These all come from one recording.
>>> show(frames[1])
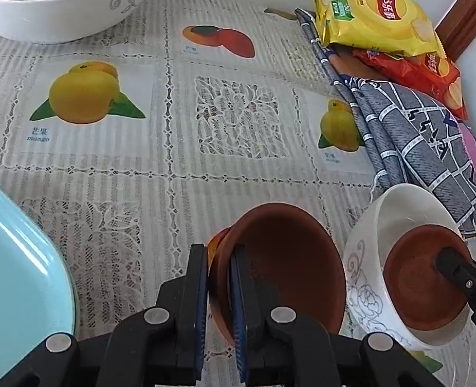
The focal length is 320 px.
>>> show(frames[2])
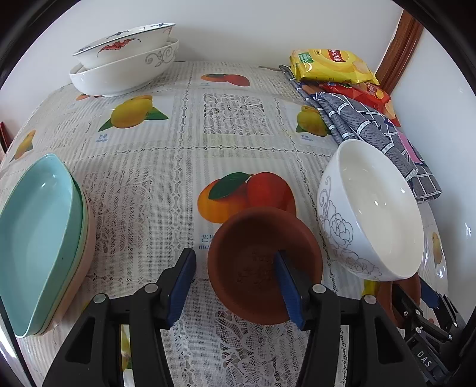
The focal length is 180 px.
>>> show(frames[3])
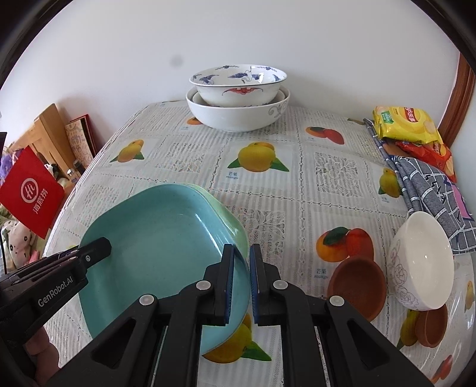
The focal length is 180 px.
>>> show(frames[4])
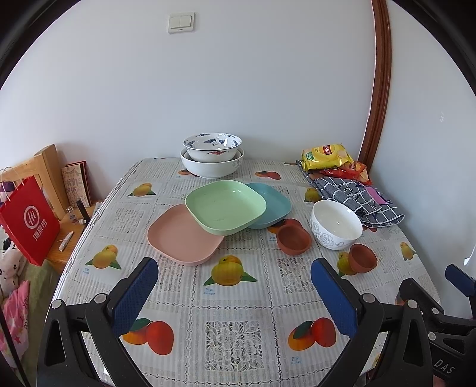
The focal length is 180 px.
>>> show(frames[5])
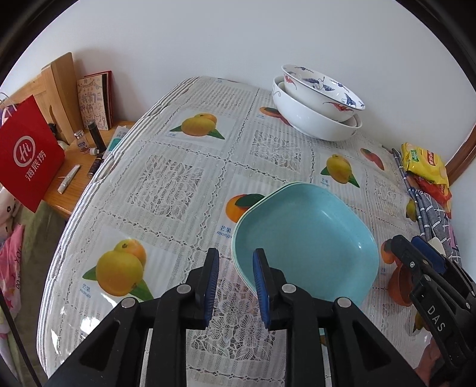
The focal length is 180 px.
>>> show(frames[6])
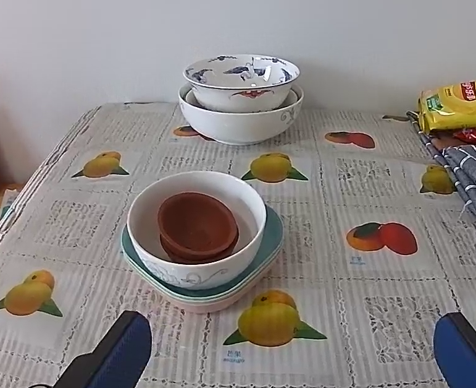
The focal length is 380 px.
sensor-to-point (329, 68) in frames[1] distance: 0.359 m
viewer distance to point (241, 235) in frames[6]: 0.348 m
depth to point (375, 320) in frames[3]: 0.133 m
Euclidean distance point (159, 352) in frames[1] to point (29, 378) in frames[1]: 0.033 m
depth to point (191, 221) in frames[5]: 0.191 m
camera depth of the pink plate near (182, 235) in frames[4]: 0.349 m
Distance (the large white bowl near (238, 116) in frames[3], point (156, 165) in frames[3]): 0.152 m
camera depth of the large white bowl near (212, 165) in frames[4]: 0.474 m
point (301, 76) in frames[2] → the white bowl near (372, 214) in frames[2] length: 0.286 m
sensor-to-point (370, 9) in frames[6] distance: 0.599 m
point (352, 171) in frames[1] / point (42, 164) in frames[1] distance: 0.261 m
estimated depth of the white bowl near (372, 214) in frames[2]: 0.148 m
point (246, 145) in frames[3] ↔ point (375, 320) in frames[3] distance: 0.307 m
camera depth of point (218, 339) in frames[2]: 0.098 m
